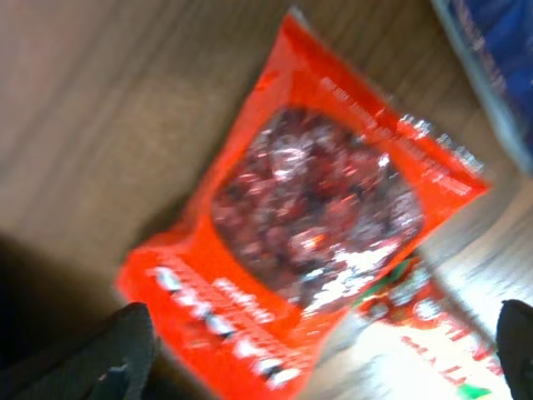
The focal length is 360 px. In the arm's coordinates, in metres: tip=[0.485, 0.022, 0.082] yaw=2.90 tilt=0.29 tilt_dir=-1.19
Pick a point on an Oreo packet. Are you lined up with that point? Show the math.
Oreo packet: at (512, 37)
Where the gripper would land: (345, 251)
Gap right in the picture: about 0.059 m
Gap up in the picture: about 0.086 m
Picture right, in the arm's axes = (cos(yaw), sin(yaw)) = (cos(2.90), sin(2.90)) = (-0.971, 0.239)
Picture up, in the arm's axes = (-sin(yaw), cos(yaw)) = (-0.239, -0.971)
Move = gap right * picture right + gap up * picture up = 0.059 * (-0.971, 0.239) + 0.086 * (-0.239, -0.971) = (-0.078, -0.069) m
Goal = tip + move = (0.485, 0.022) + (-0.078, -0.069) = (0.407, -0.047) m
Length of the move = sqrt((-0.078)^2 + (-0.069)^2) = 0.104 m
Lined up (within 0.02 m)? 0.104 >= 0.02, so no
